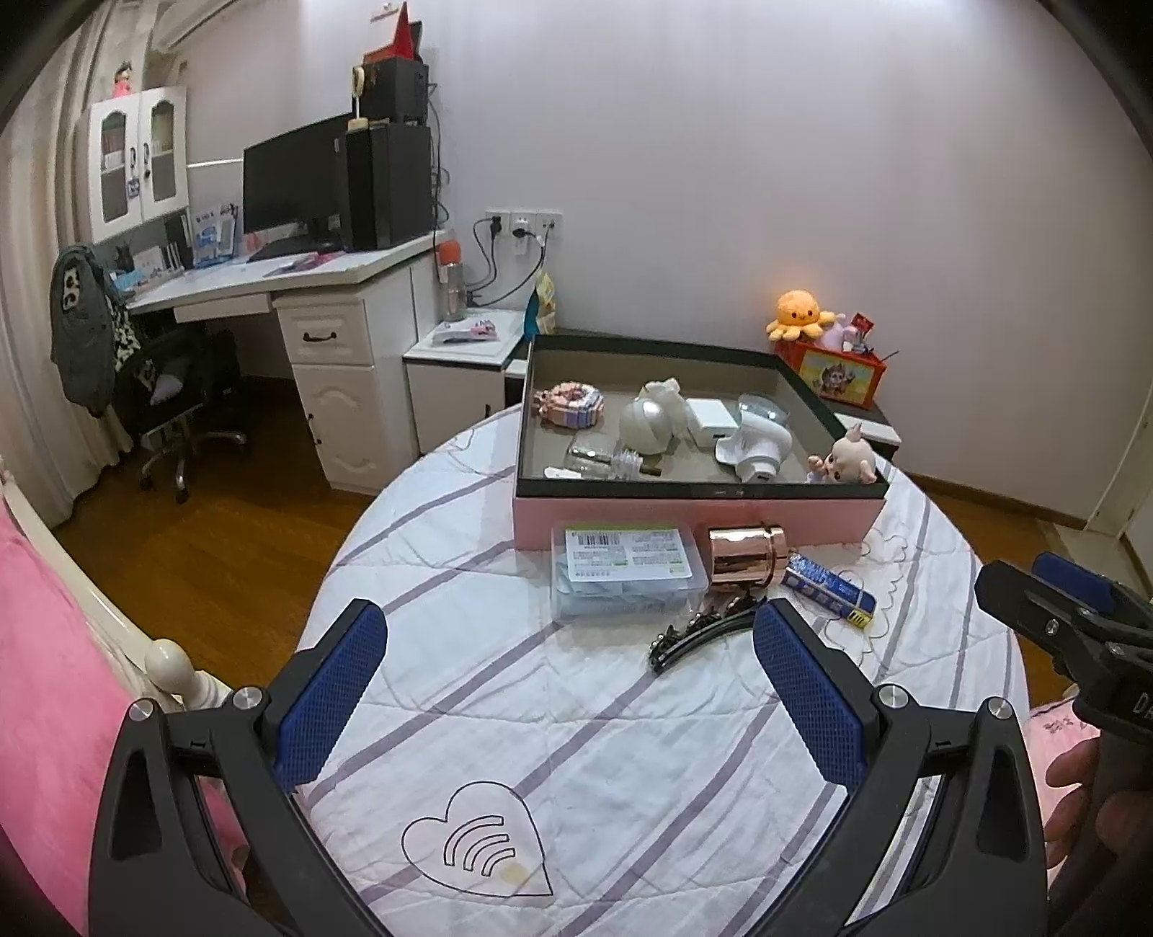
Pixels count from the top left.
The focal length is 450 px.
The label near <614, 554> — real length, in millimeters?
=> 71
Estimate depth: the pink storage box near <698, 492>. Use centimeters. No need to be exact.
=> 27
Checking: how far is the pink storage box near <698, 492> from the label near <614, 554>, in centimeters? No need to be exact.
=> 7
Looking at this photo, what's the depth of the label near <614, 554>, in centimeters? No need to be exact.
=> 26
